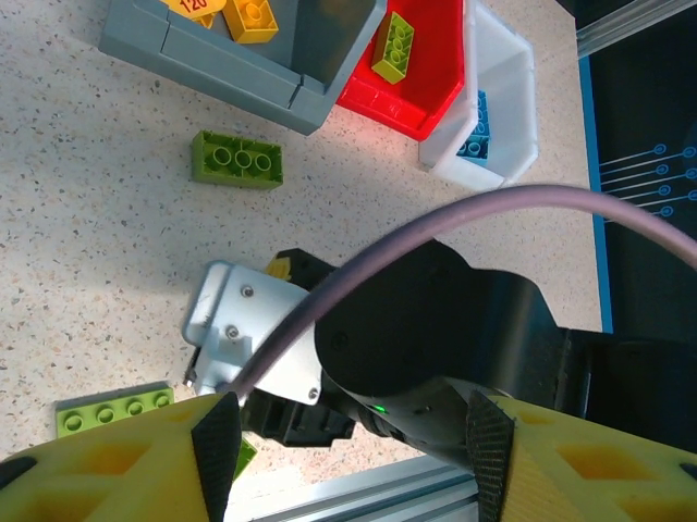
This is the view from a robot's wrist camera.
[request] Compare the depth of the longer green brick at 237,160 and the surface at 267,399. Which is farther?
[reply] The farther one is the longer green brick at 237,160.
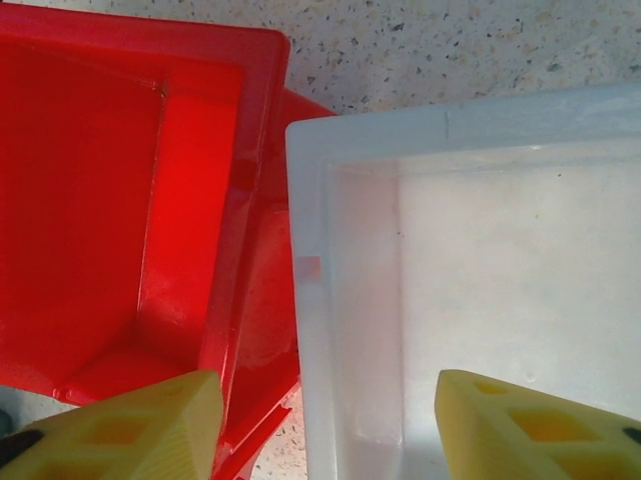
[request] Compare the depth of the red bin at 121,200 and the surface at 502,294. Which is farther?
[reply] The farther one is the red bin at 121,200.
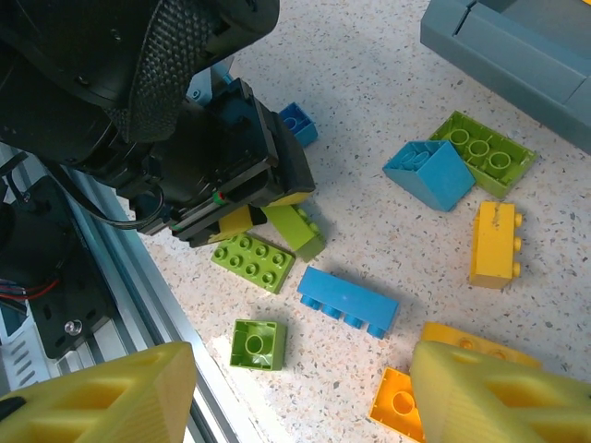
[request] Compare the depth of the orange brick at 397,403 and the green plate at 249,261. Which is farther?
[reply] The farther one is the green plate.
